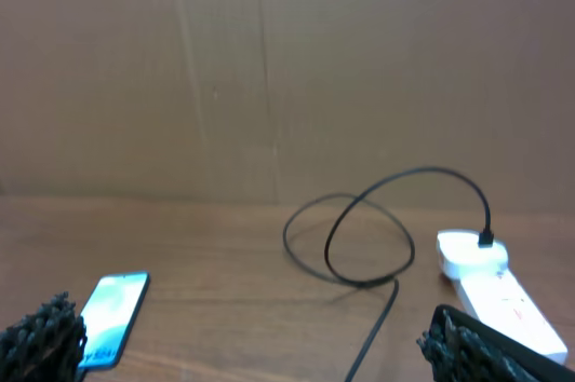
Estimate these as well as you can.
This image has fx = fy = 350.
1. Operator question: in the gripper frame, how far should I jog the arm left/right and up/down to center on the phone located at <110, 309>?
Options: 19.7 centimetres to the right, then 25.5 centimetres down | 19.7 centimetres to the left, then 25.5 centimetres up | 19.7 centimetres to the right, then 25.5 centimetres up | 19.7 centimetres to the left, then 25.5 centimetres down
19.7 centimetres to the left, then 25.5 centimetres down
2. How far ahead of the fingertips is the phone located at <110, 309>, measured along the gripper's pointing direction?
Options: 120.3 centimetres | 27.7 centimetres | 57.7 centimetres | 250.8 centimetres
27.7 centimetres
